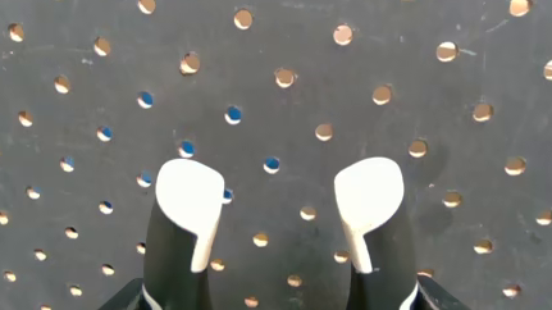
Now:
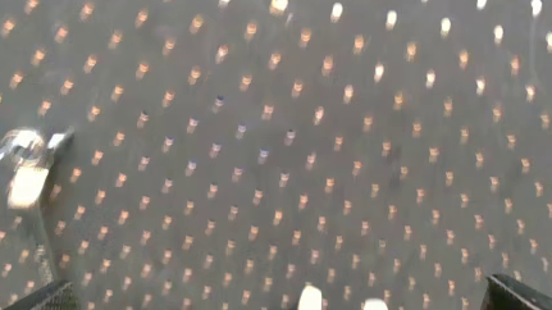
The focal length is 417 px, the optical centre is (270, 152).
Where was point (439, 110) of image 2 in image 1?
[535, 78]
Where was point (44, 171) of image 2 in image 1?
out of view
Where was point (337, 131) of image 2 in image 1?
[325, 110]
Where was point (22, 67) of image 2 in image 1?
out of view
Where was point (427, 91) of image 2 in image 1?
[510, 35]
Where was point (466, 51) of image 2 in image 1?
out of view
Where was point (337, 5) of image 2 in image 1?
out of view
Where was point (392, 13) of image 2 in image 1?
out of view
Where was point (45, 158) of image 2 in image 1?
out of view
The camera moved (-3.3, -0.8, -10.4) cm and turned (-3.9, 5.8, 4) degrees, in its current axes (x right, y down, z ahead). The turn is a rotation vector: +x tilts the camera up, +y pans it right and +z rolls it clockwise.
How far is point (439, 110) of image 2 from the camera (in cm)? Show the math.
Same point in image 1: (535, 78)
Lens distortion: small
With the camera's turn undone = (535, 78) rotated by (3.9, -5.8, -4) degrees = (476, 37)
Shift in y = 37 − 110 = -73 px
Pixels from centre = 37 − 152 = -115 px
Depth = (focal length × move down − pixels from centre × move ahead) ÷ shift = (417 × (-0.8) − (-115) × (-10.4)) ÷ (-73) = (-333.6 − 1196) ÷ (-73) = -1529.6 ÷ (-73) = 21.0 cm
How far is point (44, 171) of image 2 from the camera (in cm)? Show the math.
Same point in image 1: out of view, so can't triangulate
Depth by eye ≈ 21.0 cm
